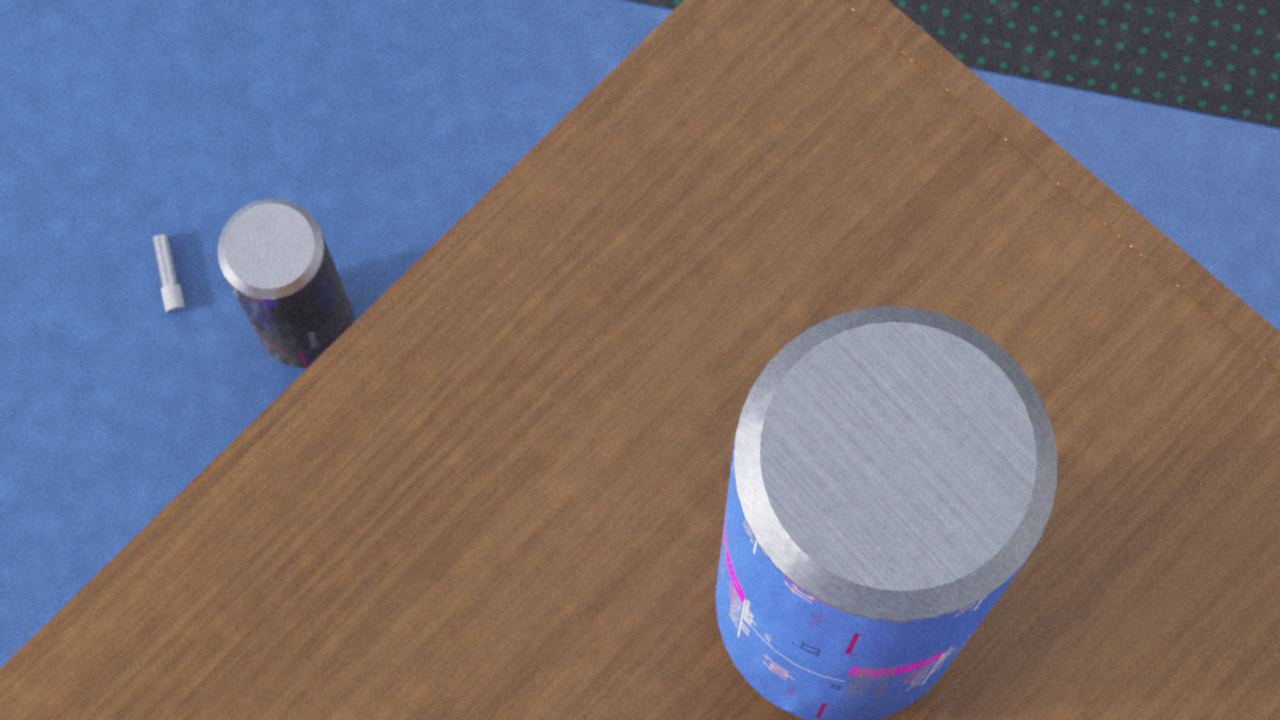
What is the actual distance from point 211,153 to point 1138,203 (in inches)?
20.52

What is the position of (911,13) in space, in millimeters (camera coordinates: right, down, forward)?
(270, -344, 2406)

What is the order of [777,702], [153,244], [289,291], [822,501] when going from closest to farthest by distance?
[822,501]
[777,702]
[289,291]
[153,244]

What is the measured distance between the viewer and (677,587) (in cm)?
52.3

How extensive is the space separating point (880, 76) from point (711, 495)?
106 millimetres

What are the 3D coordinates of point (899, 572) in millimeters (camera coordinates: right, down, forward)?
(42, 34, 387)

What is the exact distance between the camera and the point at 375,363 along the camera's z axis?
537mm

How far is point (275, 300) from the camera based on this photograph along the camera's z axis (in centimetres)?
120.8

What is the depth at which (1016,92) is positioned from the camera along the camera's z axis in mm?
1372

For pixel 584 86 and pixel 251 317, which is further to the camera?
pixel 584 86

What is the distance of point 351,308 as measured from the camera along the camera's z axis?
1326mm

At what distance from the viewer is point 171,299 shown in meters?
1.330

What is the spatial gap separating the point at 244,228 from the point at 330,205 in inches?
5.86

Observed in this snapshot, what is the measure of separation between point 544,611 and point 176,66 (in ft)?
3.017

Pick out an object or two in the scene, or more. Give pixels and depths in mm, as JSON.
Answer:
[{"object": "can", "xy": [877, 509], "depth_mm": 390}]

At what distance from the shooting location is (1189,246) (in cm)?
134.6

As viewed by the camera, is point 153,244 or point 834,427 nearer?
point 834,427

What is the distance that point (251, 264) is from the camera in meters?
1.205
